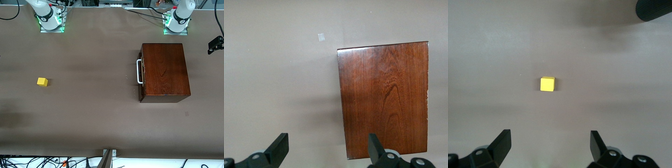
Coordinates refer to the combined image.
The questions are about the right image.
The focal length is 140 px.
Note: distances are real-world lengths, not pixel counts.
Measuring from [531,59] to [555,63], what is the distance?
98 millimetres

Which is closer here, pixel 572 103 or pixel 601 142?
pixel 601 142

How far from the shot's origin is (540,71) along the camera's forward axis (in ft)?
1.839

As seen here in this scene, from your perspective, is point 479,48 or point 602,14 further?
point 479,48

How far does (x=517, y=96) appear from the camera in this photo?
58.5cm

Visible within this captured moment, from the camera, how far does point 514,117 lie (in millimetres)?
607

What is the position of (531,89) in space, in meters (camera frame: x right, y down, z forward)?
(-0.127, 0.021, 0.577)

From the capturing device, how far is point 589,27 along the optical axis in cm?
51.9

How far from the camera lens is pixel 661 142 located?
1.987 feet

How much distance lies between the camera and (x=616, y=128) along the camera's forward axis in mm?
600

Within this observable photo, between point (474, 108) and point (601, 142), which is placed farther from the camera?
point (474, 108)

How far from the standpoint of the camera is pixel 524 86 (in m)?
0.576

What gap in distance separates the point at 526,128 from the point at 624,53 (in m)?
0.529

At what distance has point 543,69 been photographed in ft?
1.830

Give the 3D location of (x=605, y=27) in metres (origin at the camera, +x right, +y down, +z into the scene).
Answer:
(0.171, -0.218, 0.517)

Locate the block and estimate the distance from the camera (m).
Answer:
[546,84], 0.516 m

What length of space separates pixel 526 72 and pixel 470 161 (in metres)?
0.481

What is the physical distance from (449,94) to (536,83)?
39.1 cm
